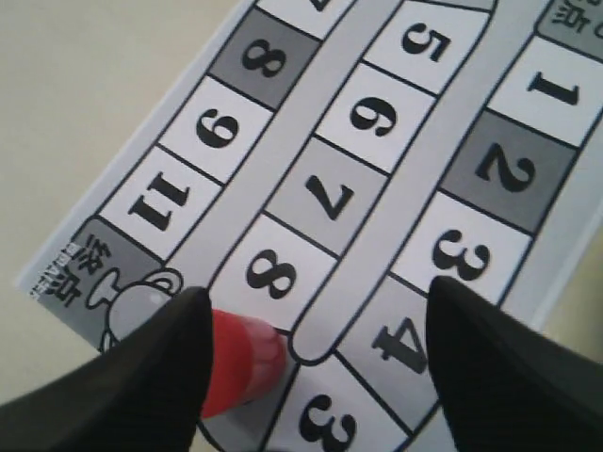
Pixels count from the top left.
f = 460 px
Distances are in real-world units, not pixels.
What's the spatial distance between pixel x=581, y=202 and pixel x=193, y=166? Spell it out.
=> eighteen centimetres
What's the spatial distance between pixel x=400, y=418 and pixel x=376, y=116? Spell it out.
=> thirteen centimetres
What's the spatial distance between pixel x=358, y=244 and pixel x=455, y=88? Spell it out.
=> nine centimetres
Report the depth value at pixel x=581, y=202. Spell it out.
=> twenty centimetres
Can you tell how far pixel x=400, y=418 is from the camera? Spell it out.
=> eighteen centimetres
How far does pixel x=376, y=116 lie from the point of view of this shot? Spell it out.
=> twenty-three centimetres
